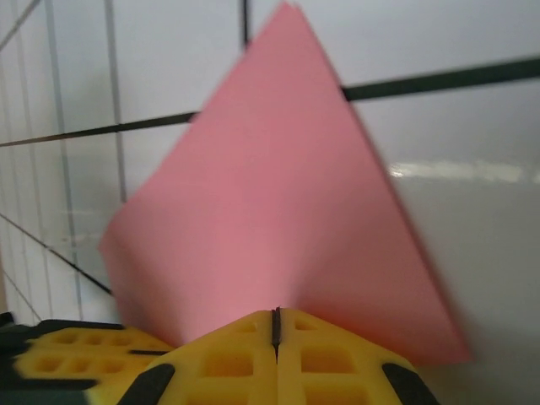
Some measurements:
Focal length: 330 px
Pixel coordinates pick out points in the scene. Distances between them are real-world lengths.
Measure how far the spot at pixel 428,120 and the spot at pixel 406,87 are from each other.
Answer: 0.009 metres.
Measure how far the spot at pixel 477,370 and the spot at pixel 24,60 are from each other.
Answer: 0.376 metres.
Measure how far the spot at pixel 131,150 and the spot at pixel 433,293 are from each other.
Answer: 0.148 metres.
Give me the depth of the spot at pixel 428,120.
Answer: 0.069 metres.
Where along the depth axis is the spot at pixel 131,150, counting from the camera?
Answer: 0.166 metres.
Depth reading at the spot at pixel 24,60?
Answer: 0.289 metres.
